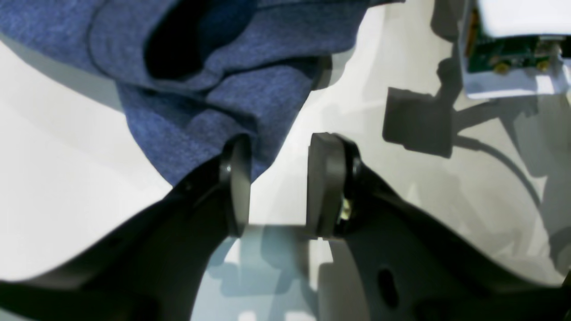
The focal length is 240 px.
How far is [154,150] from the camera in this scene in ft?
0.373

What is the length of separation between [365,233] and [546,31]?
74 mm

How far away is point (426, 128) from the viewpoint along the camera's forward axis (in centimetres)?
14.3

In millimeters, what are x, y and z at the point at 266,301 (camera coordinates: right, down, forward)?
(-12, 72, 126)

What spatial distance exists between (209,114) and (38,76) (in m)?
0.092

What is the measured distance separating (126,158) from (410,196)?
6.06 inches

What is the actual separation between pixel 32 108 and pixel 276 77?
123mm

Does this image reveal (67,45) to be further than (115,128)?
No

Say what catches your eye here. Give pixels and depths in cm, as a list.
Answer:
- t-shirt [232, 72]: 11.1 cm

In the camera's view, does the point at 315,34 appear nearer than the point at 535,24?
No

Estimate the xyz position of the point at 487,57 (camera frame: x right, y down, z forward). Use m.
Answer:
(0.066, -0.035, 0.080)

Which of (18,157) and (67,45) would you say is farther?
(18,157)

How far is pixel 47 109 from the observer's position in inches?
4.71

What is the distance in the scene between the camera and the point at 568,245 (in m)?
0.149

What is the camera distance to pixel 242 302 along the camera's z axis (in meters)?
0.124

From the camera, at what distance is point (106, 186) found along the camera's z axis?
12.0 cm

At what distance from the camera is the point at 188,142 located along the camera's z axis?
11.3cm

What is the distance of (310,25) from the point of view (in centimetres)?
10.2
